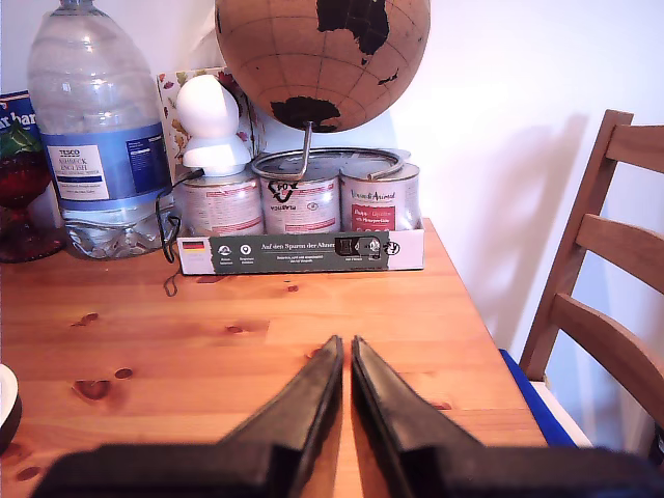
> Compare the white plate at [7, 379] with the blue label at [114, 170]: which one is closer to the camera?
The white plate sits closer.
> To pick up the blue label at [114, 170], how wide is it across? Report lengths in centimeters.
Just about 10.1 cm.
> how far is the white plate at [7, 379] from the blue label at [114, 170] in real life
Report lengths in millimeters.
About 326 mm apart.
